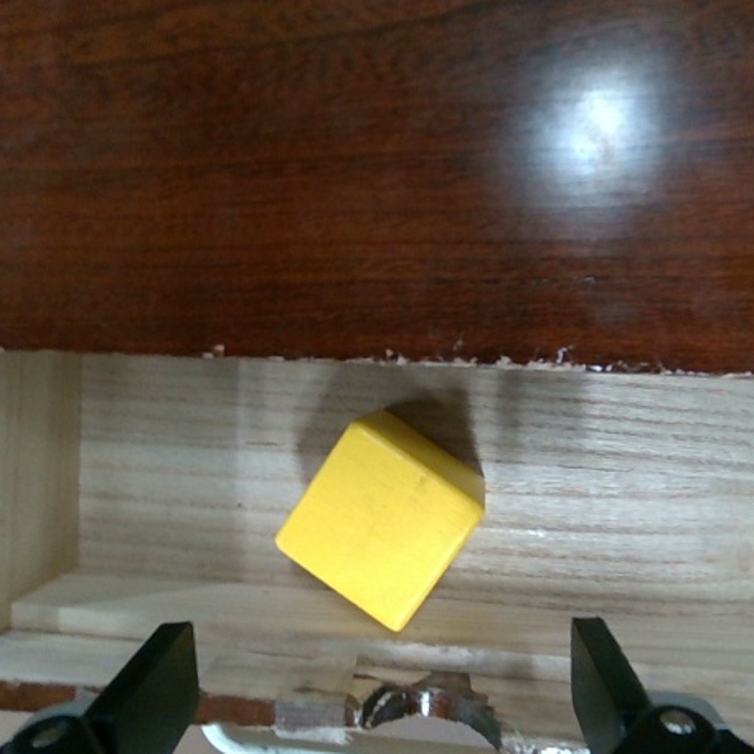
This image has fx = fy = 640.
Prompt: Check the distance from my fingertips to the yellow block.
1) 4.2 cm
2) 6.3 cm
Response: 1) 4.2 cm

